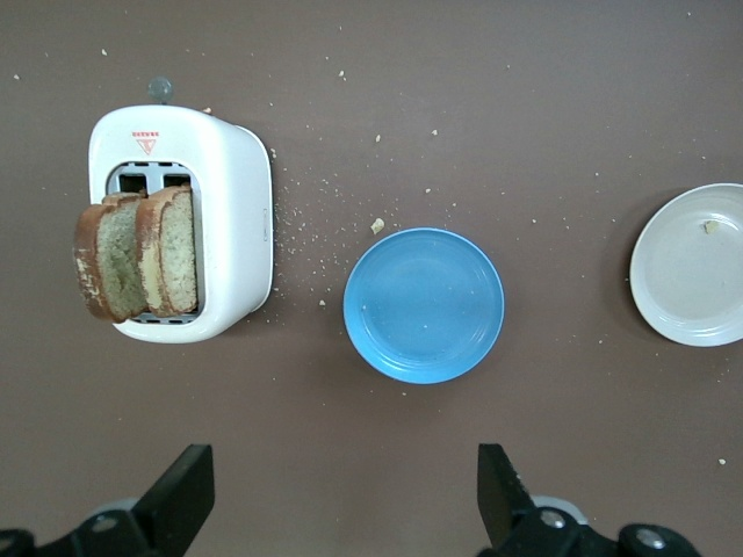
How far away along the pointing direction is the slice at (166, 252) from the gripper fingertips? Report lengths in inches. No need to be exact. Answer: 8in
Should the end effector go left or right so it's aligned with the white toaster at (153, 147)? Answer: left
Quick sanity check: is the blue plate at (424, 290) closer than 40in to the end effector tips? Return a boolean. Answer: true
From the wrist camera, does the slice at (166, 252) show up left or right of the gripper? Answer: left
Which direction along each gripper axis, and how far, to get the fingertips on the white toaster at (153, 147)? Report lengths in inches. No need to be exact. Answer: left by 7in, up by 6in, forward by 10in
